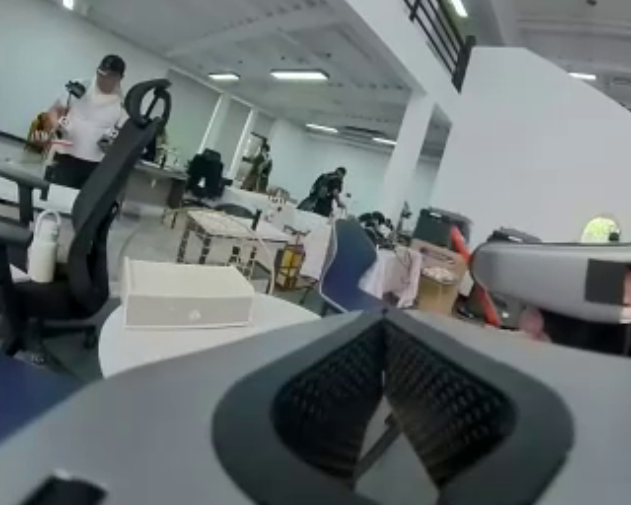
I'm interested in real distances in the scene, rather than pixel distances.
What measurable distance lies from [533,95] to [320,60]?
3.007 m

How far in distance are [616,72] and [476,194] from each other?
605.9cm

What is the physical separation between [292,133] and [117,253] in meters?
4.542

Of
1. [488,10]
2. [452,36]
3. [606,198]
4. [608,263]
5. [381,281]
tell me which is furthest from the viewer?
[488,10]

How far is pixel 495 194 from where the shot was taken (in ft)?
10.750

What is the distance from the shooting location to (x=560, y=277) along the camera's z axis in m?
0.117

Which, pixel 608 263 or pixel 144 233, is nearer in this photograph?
pixel 608 263

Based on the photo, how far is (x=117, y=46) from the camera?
4.288 metres

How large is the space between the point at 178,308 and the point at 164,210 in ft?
13.166

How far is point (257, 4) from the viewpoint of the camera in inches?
101.51

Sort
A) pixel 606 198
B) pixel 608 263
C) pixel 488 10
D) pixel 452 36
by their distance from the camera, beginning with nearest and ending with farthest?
pixel 608 263 → pixel 606 198 → pixel 452 36 → pixel 488 10

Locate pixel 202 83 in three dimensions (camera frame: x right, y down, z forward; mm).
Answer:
(-2313, -3056, 5086)

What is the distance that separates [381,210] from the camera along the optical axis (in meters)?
3.330

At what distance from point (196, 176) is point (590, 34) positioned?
864.6cm

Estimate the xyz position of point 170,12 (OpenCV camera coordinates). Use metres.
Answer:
(-2.296, -3.204, 3.316)

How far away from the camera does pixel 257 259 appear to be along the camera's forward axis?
104.13 inches

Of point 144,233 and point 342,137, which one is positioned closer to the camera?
point 144,233

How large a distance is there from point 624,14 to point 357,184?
21.537 feet

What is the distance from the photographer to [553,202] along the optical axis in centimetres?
283.3

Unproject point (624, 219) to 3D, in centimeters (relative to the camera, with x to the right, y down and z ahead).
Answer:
(347.0, -12.7, 231.6)

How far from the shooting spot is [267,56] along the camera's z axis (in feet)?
13.252

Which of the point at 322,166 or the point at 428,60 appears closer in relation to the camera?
the point at 428,60

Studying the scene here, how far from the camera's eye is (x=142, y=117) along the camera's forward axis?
81.9 centimetres
